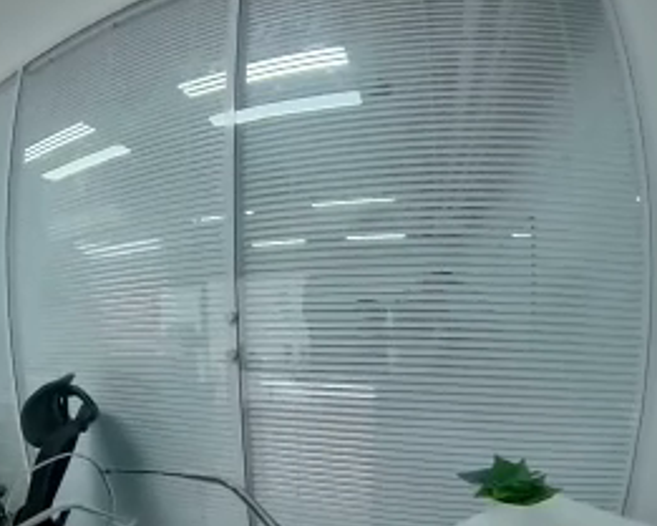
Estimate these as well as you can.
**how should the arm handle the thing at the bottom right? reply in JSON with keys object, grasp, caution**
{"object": "green plant", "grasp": "hold whatever it sits in rather than the leaves, if there is a firm base", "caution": "use light force and move slowly so the leaves don't tear"}

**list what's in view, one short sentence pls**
Glass panels with blinds, reflected ceiling lights, part of a black chair, some cables, and a green plant on something white.

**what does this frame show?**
It's an indoor, office-like view facing a large glass partition with horizontal blinds and light reflections, with a few items along the bottom edge.

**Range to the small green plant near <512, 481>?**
The depth of the small green plant near <512, 481> is 0.567 m.

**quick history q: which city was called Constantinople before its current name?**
Istanbul, in Turkey, was formerly called Constantinople.

